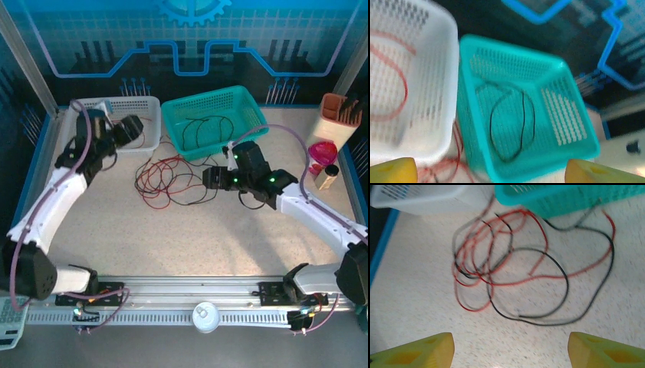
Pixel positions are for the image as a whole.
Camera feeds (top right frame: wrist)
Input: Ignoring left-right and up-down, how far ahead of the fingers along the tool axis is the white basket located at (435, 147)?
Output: Roughly 0.14 meters.
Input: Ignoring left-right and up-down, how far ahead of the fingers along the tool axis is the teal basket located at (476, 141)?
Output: Roughly 0.18 meters.
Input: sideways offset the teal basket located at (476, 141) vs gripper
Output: Left by 0.02 meters.
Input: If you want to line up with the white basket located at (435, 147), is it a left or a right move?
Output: Left.
